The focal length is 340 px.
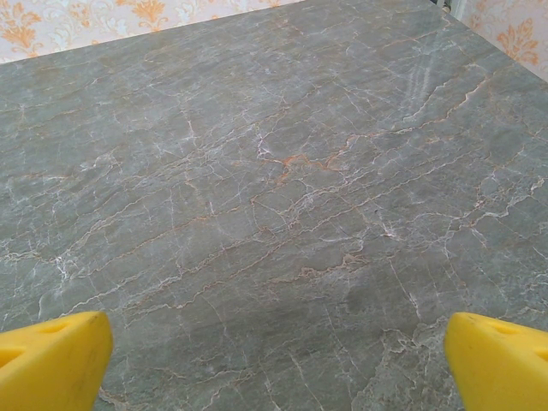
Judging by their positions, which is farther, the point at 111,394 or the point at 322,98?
the point at 322,98

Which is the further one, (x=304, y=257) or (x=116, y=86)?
(x=116, y=86)

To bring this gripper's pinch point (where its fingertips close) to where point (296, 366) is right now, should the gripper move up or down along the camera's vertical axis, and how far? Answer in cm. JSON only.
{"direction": "down", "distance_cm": 3.7}

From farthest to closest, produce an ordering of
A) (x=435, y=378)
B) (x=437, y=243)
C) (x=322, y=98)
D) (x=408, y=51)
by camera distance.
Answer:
1. (x=408, y=51)
2. (x=322, y=98)
3. (x=437, y=243)
4. (x=435, y=378)

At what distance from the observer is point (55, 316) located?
173 millimetres

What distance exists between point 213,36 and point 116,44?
11.5 cm

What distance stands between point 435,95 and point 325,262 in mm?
170

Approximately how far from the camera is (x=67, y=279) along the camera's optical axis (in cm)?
18.7

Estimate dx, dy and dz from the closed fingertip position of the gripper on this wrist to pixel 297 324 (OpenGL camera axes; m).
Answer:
(0.009, -0.023, -0.064)

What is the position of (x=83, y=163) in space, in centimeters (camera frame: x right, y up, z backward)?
(-14.6, 3.0, -25.0)

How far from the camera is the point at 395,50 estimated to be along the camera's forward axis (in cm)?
30.4

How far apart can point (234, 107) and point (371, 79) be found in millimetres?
117

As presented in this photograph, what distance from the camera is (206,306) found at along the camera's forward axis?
0.17 meters

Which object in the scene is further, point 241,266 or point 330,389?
point 241,266

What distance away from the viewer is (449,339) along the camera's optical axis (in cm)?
9.3

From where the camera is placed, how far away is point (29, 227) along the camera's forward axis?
0.21m

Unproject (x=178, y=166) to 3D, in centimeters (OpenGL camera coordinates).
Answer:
(-7.0, 2.6, -23.6)

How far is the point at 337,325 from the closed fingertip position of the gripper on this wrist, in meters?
0.07

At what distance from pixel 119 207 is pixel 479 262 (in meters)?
0.21

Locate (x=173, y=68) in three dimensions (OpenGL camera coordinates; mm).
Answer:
(-102, 131, -326)

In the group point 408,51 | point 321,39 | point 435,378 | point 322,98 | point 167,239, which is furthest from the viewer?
point 321,39

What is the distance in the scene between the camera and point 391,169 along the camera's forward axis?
21.3cm

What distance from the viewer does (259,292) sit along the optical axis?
6.70 inches

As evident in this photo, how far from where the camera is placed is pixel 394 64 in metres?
0.29

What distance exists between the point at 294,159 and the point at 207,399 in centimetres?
14.8

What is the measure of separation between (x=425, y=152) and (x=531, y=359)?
17.3cm

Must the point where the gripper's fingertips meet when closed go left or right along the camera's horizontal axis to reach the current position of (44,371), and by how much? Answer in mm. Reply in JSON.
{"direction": "left", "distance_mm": 49}
